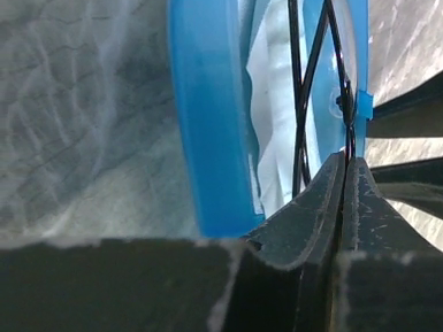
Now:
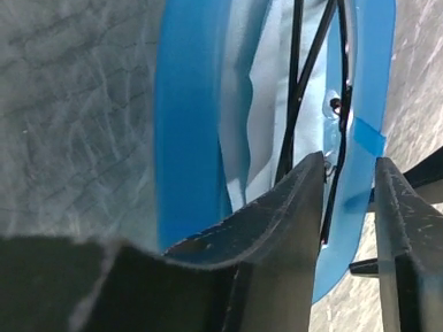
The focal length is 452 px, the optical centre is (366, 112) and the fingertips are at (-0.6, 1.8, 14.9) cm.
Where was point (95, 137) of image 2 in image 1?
[38, 120]
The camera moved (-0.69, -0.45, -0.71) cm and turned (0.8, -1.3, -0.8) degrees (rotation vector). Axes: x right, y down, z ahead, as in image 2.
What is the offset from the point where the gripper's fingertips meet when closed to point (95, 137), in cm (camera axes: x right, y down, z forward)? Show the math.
Match in image 1: (38, 120)
Lens distortion: small
Without the rotation = (38, 120) rotated by (-0.8, 1.3, 0.8) degrees = (53, 122)
Disparity in x = 53 − 95 = -42 px
Pixels from centre = 53 − 366 = -313 px
Depth = (focal length × move right − pixels from centre × move ahead) ÷ disparity = (452 × (-0.69) − (-313) × (-0.71)) ÷ (-42) = (-311.88 − 222.23) ÷ (-42) = -534.11 ÷ (-42) = 12.7 cm
Right of the camera = (x − centre x) × depth ÷ focal length = (95 − 366) × 12.7 ÷ 452 = -7.6 cm
Down from the camera = (y − centre y) × depth ÷ focal length = (137 − 112) × 12.7 ÷ 452 = 0.7 cm
From the fingertips = (right, down, depth) − fingertips = (-7.6, 0.7, 12.7) − (-0.6, 1.8, 14.9) = (-7.0, -1.1, -2.2) cm
Would closing now pinch that exact spot? no
